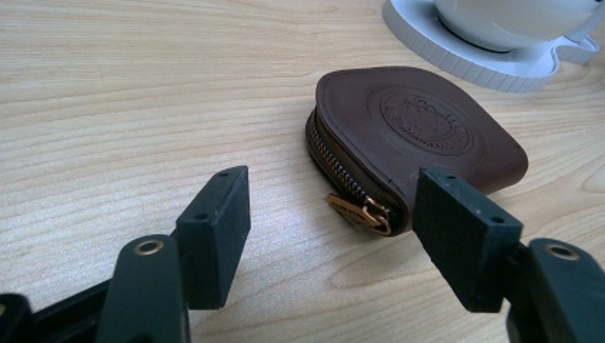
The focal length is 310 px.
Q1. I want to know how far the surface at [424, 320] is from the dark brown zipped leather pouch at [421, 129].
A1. 8.2cm

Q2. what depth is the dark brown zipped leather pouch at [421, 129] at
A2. 14.4cm

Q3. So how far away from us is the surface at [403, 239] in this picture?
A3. 14.0cm

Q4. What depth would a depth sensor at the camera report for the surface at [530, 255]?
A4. 6.3cm

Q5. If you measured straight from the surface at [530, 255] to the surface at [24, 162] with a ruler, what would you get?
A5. 16.7cm

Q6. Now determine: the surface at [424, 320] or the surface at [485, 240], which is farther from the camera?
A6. the surface at [424, 320]

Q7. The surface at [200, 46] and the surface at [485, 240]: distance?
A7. 18.8cm

